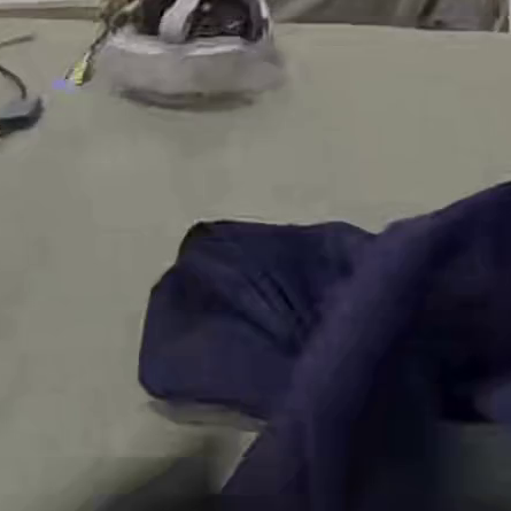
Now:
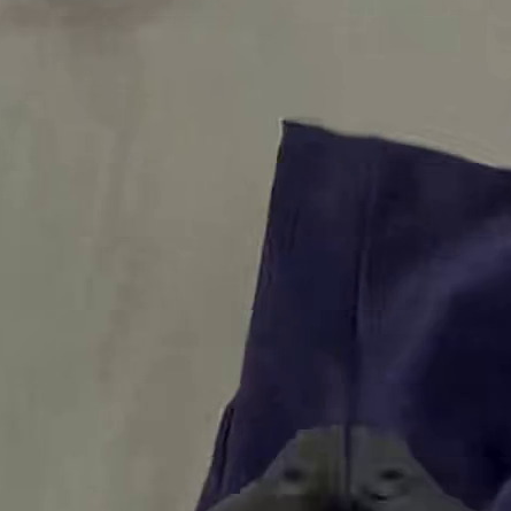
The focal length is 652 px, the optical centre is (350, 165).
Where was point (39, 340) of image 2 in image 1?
[124, 357]
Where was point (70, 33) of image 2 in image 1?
[171, 140]
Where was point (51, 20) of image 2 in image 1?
[155, 127]
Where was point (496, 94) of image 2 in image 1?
out of view
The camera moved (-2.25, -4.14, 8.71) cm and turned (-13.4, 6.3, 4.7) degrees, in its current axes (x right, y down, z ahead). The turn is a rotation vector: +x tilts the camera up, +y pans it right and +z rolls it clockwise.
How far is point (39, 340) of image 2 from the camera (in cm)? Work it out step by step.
Match in image 1: (124, 357)
Lens distortion: too large to triangulate
Depth by eye ≈ 27.8 cm
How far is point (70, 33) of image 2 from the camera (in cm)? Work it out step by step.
Match in image 1: (171, 140)
Lens distortion: too large to triangulate
Depth by eye ≈ 48.6 cm
